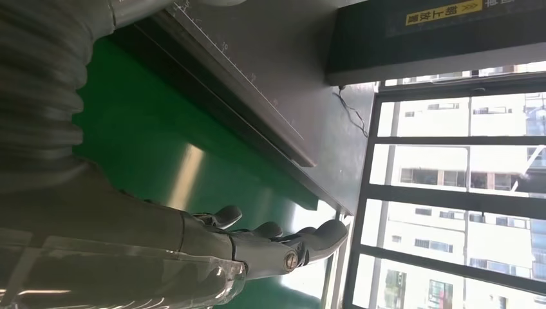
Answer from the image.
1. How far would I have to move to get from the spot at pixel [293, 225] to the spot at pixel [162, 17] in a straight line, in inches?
Roughly 16.3 in
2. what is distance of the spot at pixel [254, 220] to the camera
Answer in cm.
Roughly 42.7 cm
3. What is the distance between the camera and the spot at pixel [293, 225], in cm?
Roughly 52.8 cm
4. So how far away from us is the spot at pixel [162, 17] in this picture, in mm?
Roughly 213 mm
